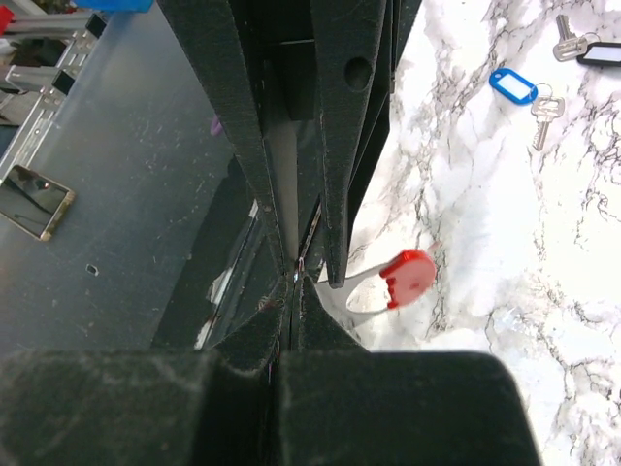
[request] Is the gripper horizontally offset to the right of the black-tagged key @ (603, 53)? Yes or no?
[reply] No
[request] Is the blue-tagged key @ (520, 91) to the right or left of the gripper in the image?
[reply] Right
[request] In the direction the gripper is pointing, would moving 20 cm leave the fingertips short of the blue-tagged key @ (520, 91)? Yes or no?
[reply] Yes
